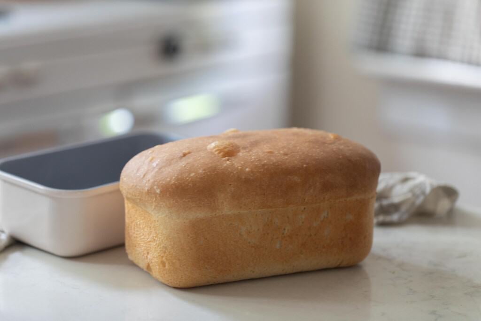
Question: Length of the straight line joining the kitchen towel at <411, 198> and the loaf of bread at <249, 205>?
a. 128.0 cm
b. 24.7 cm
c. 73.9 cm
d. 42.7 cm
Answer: b. 24.7 cm

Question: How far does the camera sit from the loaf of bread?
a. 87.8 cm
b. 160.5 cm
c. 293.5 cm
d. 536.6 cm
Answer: a. 87.8 cm

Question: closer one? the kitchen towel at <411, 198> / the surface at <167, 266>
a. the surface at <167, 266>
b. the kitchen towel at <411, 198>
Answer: a. the surface at <167, 266>

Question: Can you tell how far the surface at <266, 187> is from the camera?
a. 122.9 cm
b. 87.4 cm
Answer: b. 87.4 cm

